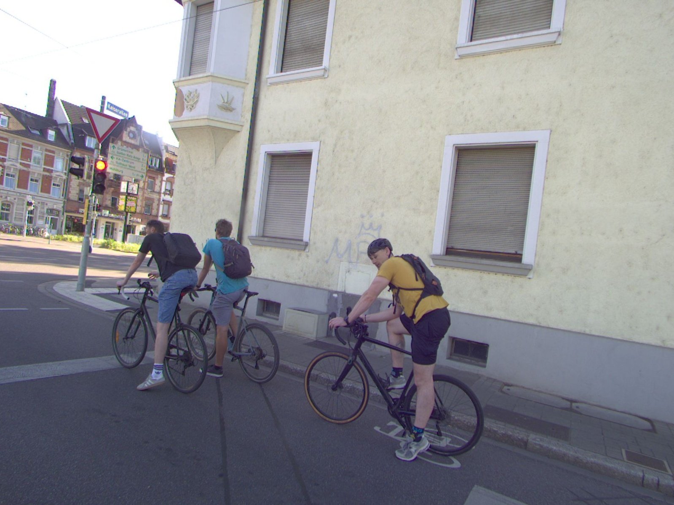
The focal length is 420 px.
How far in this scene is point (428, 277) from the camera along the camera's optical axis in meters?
3.60

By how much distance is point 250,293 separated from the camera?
485cm

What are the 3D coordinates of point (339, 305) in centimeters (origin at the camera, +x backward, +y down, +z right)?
(-763, 94, 5)

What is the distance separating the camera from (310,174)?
822 cm

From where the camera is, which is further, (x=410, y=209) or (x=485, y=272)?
(x=410, y=209)

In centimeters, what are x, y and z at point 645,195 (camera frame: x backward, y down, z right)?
(-551, -72, 404)

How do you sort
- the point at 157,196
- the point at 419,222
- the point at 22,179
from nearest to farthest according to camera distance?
the point at 419,222, the point at 22,179, the point at 157,196

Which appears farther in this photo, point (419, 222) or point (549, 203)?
point (419, 222)

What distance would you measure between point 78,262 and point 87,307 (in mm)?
11550

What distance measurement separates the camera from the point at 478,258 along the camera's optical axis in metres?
6.67

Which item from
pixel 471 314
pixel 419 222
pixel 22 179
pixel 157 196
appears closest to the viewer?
pixel 471 314

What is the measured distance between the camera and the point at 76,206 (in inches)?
2188

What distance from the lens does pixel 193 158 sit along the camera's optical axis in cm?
1002

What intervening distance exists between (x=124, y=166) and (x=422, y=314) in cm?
980

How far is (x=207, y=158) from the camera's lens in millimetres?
9708

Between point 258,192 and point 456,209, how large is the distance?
4.19 meters

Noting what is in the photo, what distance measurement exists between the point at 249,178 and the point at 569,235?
619cm

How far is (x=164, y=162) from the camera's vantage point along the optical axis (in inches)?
2639

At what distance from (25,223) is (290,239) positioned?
60.9 meters

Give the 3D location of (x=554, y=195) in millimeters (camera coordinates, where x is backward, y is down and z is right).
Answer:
(-6029, -795, 3123)

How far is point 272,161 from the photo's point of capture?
895 cm

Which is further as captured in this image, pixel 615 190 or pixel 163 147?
pixel 163 147

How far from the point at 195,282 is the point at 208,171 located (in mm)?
5965
